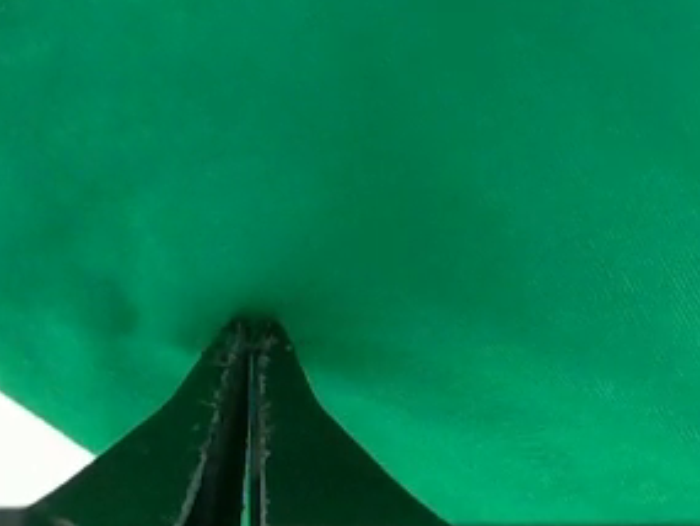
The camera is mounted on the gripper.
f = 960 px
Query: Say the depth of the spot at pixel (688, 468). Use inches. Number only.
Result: 6.0
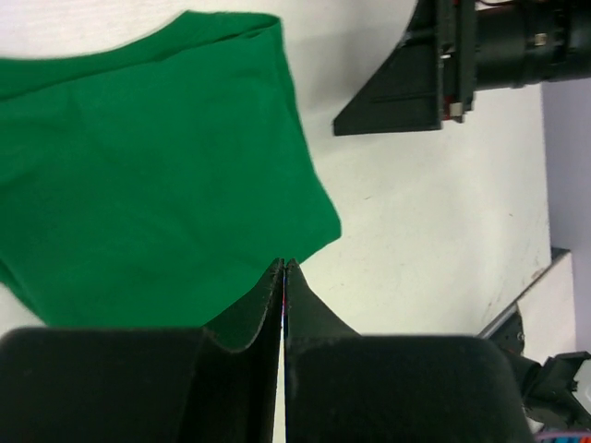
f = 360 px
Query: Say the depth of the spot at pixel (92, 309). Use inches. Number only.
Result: 9.0
